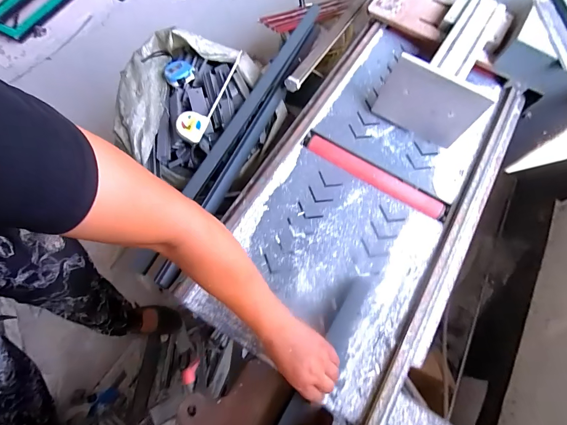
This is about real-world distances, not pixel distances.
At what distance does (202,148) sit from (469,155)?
0.594m

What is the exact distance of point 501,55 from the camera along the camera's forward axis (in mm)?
812

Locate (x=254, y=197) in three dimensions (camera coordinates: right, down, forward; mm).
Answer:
(-59, -28, 645)

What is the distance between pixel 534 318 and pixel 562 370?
17.3 centimetres

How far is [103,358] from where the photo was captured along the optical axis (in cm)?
111.3

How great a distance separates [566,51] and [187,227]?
0.919m

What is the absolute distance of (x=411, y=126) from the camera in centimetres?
75.2

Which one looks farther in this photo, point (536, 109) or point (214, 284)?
point (536, 109)

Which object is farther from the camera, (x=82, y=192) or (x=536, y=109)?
(x=536, y=109)

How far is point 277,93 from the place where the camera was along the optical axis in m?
0.840

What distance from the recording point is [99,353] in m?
1.116

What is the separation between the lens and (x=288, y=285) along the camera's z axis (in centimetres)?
61.0

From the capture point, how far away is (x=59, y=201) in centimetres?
22.3

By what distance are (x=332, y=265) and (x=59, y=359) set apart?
1046 millimetres

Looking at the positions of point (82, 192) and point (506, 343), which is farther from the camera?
point (506, 343)

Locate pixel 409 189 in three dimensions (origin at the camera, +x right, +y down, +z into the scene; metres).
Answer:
(0.256, -0.047, 0.719)

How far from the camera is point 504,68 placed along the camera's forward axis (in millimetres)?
829

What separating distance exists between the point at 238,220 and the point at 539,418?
0.924 meters

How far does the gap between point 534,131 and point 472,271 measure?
0.661 meters

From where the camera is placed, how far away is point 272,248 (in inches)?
24.81

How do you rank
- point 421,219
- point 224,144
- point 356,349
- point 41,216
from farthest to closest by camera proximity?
point 224,144
point 421,219
point 356,349
point 41,216

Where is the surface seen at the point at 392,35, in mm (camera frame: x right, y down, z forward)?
(278, -456, 896)

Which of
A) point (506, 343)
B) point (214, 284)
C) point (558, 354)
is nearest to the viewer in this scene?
point (214, 284)
